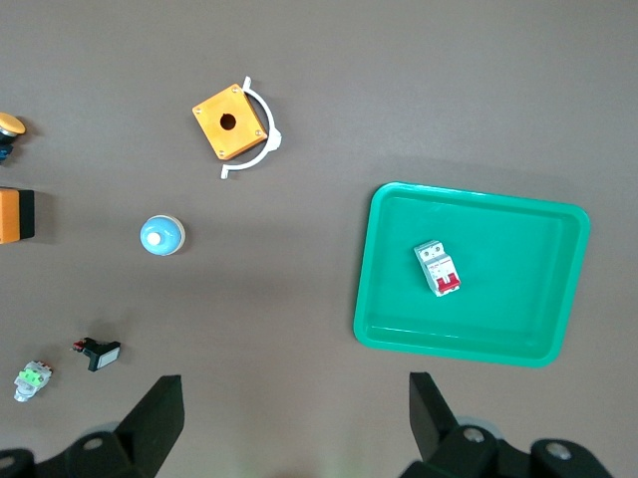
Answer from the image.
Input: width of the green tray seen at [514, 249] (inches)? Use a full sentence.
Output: The physical width of the green tray seen at [514, 249] comes out to 12.9 in.
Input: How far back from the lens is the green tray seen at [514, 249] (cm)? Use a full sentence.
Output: The range from the camera to the green tray seen at [514, 249] is 60.4 cm.
